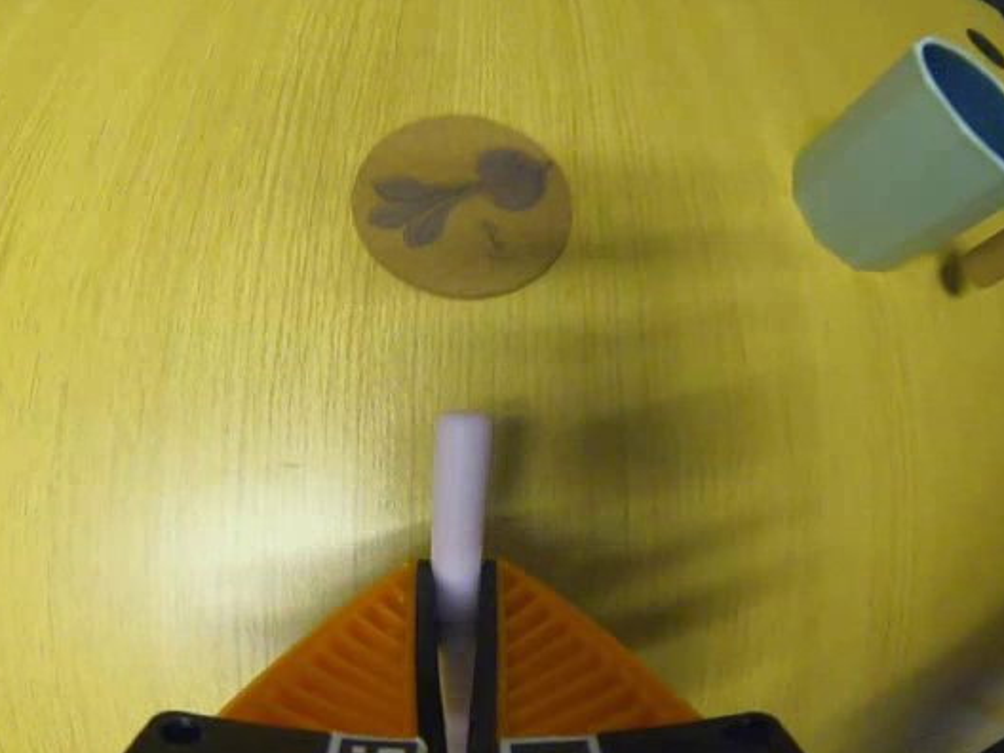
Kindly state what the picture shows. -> The picture shows an orange-fingered gripper holding a pale, slender object over a wood-grain table with a round brown coaster and a pale green cup-like container.
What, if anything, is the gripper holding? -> A pale, slender stick-like object.
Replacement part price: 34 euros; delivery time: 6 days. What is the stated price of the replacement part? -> 34 euros.
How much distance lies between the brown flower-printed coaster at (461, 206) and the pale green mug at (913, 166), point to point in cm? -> 16.4 centimeters.
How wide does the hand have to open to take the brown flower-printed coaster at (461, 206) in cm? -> 7.6 centimeters.
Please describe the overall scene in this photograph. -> A gripper with orange fingers holds a pale, slender object above a yellowish wood-grain surface. A round brown coaster with a dark plant design lies ahead of it, and a pale green cup-like container with a dark blue interior is at the upper right. Soft shadows fall across the right side of the surface.
